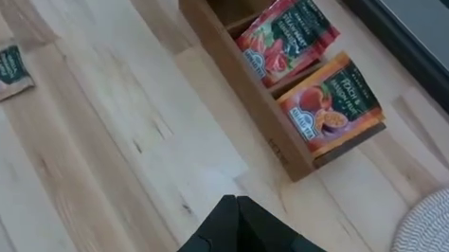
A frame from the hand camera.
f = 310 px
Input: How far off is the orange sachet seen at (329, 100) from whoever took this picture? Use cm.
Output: 26.8
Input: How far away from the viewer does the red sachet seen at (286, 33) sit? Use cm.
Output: 28.5
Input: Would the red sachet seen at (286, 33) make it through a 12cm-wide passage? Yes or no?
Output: yes
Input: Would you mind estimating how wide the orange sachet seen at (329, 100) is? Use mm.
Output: 68
